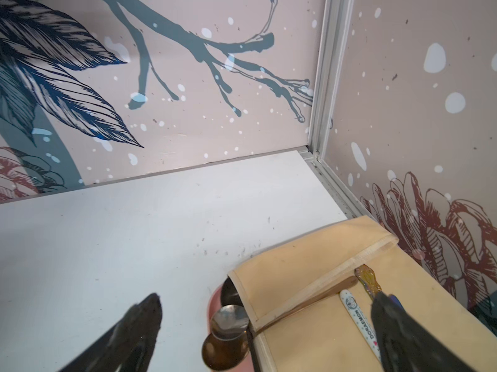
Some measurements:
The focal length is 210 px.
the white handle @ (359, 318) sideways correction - Right 114 millimeters.
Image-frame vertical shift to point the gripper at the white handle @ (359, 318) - Down.
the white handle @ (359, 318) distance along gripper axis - 96 millimeters.
